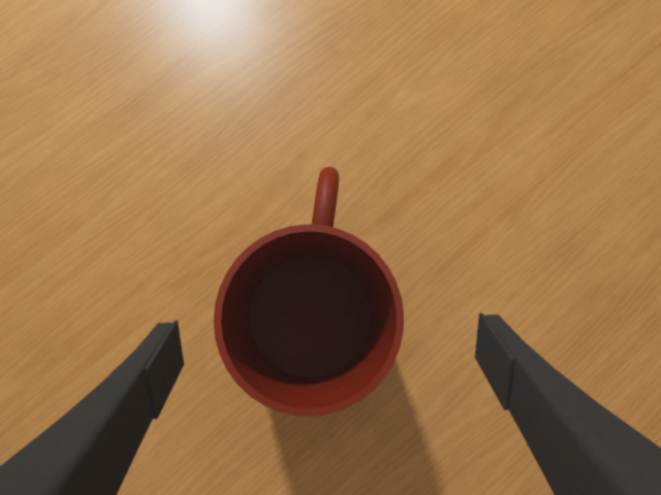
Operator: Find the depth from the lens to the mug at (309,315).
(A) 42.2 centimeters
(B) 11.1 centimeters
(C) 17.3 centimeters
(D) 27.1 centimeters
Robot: D
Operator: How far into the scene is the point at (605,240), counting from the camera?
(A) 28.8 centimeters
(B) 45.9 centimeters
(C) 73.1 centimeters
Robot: A
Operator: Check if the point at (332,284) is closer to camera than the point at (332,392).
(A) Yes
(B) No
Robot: B
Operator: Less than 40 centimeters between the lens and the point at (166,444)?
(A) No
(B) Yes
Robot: B
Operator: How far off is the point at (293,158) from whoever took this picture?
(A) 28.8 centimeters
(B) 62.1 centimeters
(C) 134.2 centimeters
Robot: A
